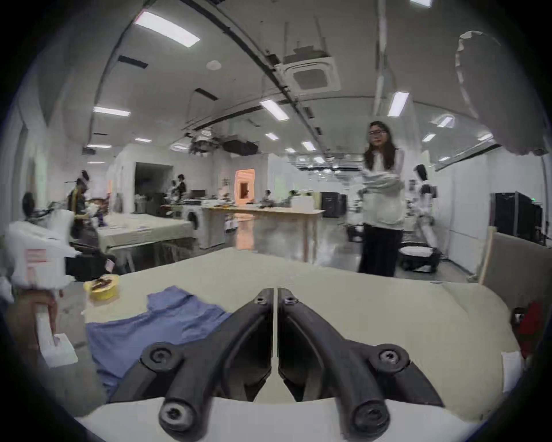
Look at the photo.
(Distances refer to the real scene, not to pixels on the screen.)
(1) What's the distance between the spot at <191, 188> and the spot at <279, 119>? Roughly is fine. Write numbers in words.
Solution: five hundred four centimetres
(2) What's the distance between the spot at <349, 246> and the spot at <154, 236>? Roughly is fine. Write numbers in words.
Solution: three hundred thirty-eight centimetres
(3) What's the distance between the spot at <380, 172> and the spot at <172, 201>? Roughly is fine. Write numbers in words.
Solution: six hundred twenty-two centimetres
(4) Distance to the spot at <172, 201> exceeds distance to the spot at <380, 172> by how much? Roughly is fine. Write numbers in words.
Solution: four hundred eighteen centimetres
(5) By how much does the camera's distance to the spot at <191, 188> exceed its distance to the spot at <219, 299>? Roughly is fine. Write numbers in words.
Solution: six hundred thirty centimetres
(6) Compare the depth of the spot at <154, 236> and the spot at <349, 246>; which is closer to the camera?
Solution: the spot at <154, 236>
(7) Judge whether the spot at <279, 119> lies more than 950 centimetres away from the camera. Answer yes or no.
Solution: no
